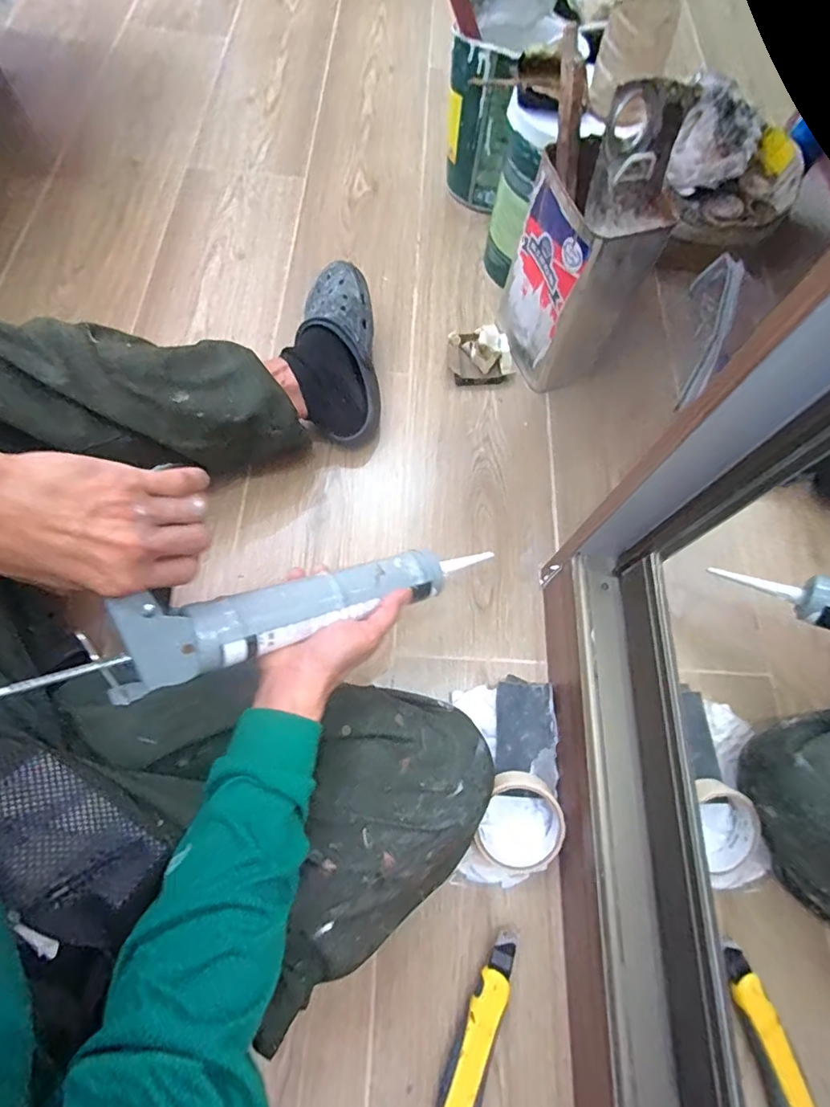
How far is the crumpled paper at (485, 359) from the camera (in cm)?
73.4
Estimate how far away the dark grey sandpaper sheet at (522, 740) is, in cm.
53.6
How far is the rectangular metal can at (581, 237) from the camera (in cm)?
62.4
